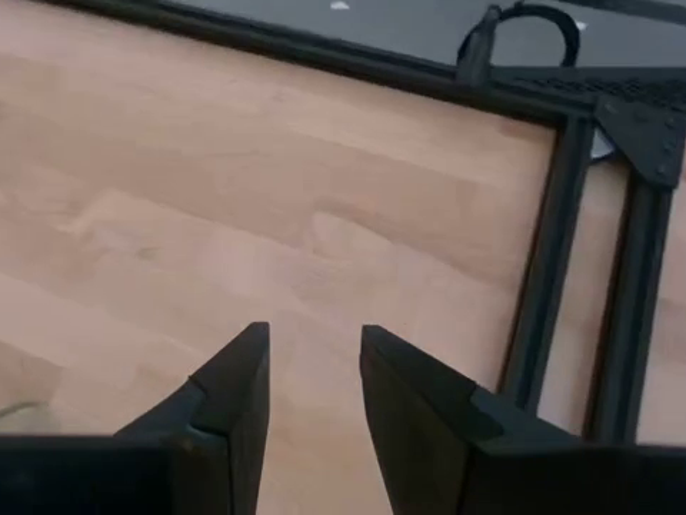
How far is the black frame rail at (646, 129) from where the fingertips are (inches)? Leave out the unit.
14.2
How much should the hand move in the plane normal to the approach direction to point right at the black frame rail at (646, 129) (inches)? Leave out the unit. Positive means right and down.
(10.2, -1.1)
